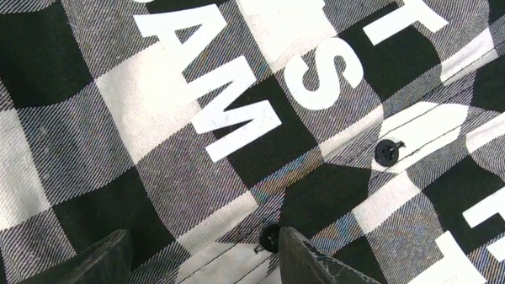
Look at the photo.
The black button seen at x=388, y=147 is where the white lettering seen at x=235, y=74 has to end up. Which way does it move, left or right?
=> Right.
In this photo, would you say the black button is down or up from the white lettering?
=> Down.
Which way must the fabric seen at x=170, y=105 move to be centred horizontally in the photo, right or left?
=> Right.
